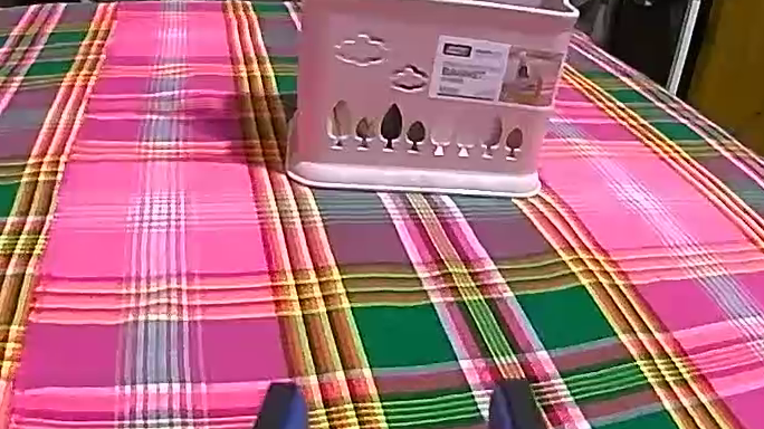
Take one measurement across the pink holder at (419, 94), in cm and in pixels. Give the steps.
True span ~ 14.0 cm
Edges: (299, 46), (563, 67)
Span in pixels = sqrt((563 - 299)**2 + (67 - 46)**2) = 265 px
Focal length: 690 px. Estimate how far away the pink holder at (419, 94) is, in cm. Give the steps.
Distance = focal length * true span / span in pixels = 690 * 14.0 / 265 = 36.5 cm
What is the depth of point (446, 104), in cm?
36.1
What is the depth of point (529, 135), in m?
0.378
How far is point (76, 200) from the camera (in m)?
0.328
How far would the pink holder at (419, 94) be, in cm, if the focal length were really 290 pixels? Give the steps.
Distance = focal length * true span / span in pixels = 290 * 14.0 / 265 = 15.3 cm
